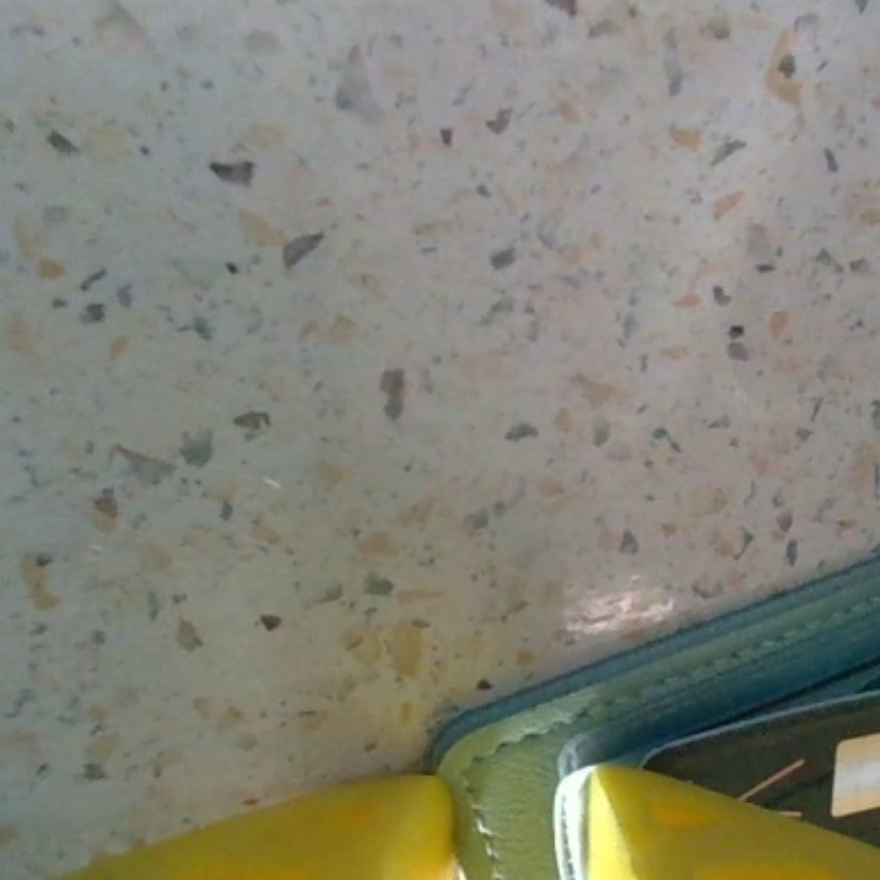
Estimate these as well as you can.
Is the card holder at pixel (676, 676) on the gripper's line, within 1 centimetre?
No.
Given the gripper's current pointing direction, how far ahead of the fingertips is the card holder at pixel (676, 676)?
Only counting the approach direction, the card holder at pixel (676, 676) is forward of the fingertip plane by 8 millimetres.
